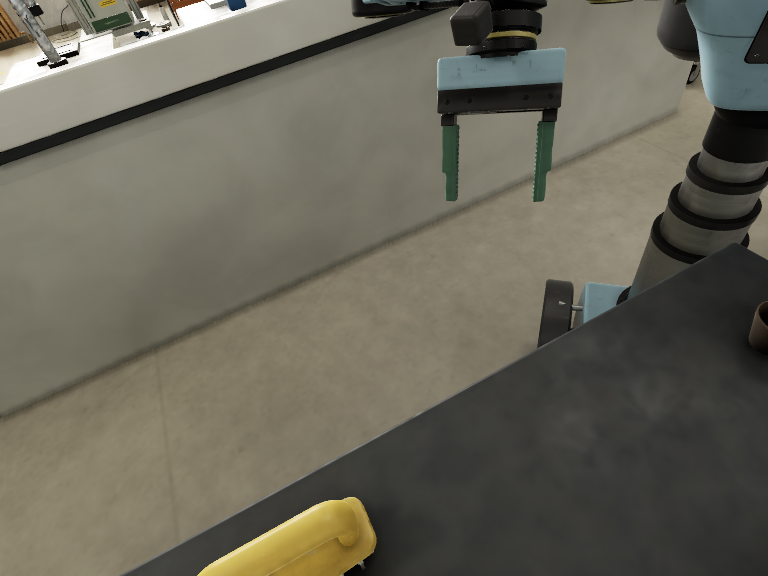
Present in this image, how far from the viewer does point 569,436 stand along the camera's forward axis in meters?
0.417

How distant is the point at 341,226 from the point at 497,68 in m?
1.426

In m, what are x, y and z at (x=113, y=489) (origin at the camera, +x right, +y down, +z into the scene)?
(-0.855, 0.637, 1.383)

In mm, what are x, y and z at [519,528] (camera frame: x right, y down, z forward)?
(115, 205, 372)

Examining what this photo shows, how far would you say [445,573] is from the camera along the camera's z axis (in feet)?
1.180

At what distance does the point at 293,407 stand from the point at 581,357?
1175mm

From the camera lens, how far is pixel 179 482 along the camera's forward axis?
1362 mm

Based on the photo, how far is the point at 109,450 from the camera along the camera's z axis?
1480 mm

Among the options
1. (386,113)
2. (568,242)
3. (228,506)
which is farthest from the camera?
(568,242)

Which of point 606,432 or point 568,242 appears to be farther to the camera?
point 568,242

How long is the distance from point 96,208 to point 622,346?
57.68 inches

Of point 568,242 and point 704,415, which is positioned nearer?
point 704,415

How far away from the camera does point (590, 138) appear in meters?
2.115

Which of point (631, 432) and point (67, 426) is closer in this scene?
point (631, 432)

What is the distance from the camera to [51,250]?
1360mm

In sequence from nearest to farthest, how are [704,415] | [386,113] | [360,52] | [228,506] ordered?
[704,415] < [228,506] < [360,52] < [386,113]

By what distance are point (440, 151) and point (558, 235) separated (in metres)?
0.599

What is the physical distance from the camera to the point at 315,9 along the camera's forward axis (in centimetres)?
125.5

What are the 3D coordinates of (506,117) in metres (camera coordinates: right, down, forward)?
(0.508, -0.707, 1.813)

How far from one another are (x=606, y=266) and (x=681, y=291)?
1.260m

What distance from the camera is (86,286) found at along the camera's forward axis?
1480mm

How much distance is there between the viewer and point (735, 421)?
0.401m

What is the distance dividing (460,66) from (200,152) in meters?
1.187
